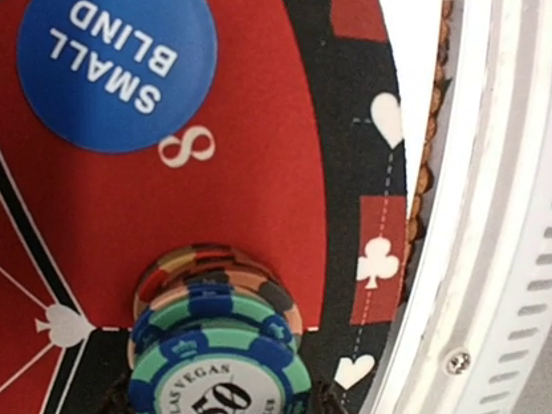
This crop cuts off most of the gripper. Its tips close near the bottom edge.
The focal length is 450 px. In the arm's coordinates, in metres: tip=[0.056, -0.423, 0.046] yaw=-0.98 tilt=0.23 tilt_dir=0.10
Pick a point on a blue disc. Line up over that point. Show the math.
Blue disc: pixel (117, 35)
Spot straight below the gripper: (221, 409)
Gap right in the image ≈ -0.021 m
Gap up in the image ≈ 0.084 m
Image right, in the arm's axes = (cos(yaw), sin(yaw)) = (cos(-0.98), sin(-0.98)) = (0.557, -0.830)
Image up, in the arm's axes = (-sin(yaw), cos(yaw)) = (0.830, 0.557)
Move = gap right × image right + gap up × image up = -0.021 × (0.557, -0.830) + 0.084 × (0.830, 0.557) = (0.058, 0.064) m
Goal = tip + move = (0.056, -0.423) + (0.058, 0.064) = (0.114, -0.359) m
Length of the move = √(0.058² + 0.064²) = 0.086 m
Lined up before moving (within 0.02 m)? 0.086 ≥ 0.02, so no
